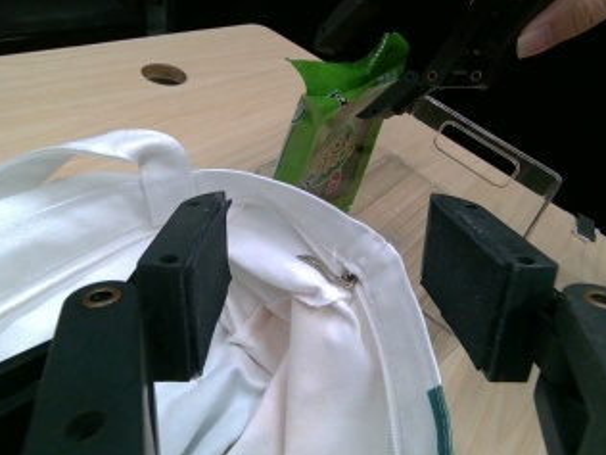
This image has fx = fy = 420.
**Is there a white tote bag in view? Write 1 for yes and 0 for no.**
1

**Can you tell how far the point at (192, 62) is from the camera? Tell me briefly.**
Close to 49.5 centimeters.

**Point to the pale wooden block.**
I don't see a pale wooden block.

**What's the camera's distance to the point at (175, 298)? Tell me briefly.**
Close to 7.7 centimeters.

